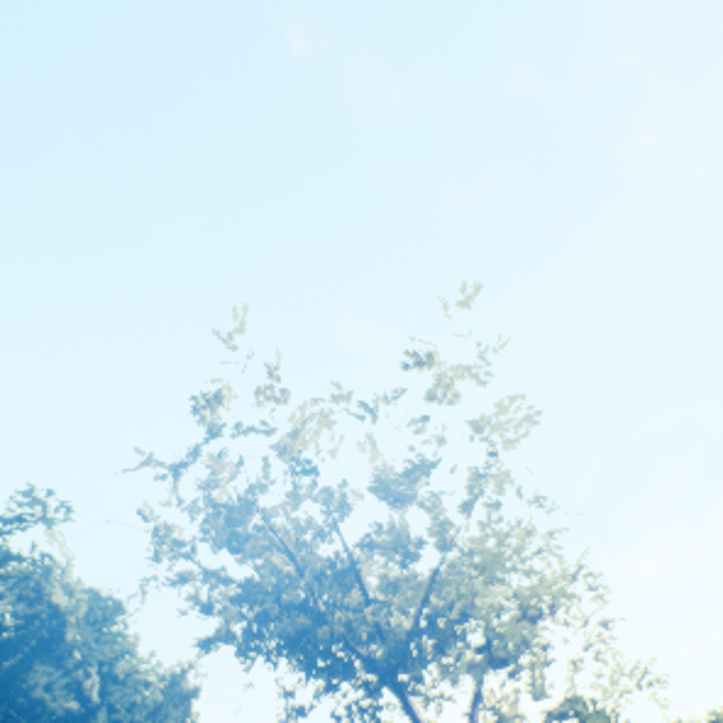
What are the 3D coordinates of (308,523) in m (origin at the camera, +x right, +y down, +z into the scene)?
(-1.68, 5.38, 23.66)

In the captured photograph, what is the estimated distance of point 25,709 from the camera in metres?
43.7

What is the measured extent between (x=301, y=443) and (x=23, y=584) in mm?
36009

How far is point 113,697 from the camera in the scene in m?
49.3

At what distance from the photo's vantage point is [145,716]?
5386cm

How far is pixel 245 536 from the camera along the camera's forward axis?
2416 centimetres

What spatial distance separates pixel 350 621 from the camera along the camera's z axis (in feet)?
73.5

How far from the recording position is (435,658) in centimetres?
3146

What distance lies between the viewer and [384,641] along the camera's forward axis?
24.4 m

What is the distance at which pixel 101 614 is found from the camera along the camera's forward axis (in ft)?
162

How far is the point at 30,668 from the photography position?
49.1 metres

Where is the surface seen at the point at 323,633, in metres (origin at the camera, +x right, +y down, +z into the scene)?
(-1.30, 9.44, 24.93)

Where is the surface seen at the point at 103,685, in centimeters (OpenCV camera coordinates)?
(-1802, 2311, 5027)
